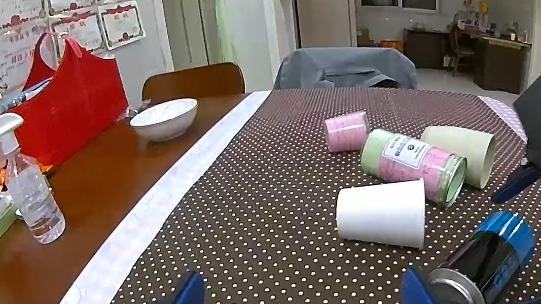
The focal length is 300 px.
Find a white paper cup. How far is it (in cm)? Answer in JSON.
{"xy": [383, 212], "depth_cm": 27.8}
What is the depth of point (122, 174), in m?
0.508
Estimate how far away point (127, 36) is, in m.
1.067
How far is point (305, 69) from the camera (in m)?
1.014
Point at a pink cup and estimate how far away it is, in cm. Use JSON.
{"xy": [346, 130], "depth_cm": 45.9}
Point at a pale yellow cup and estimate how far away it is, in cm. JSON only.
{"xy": [476, 151], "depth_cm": 33.9}
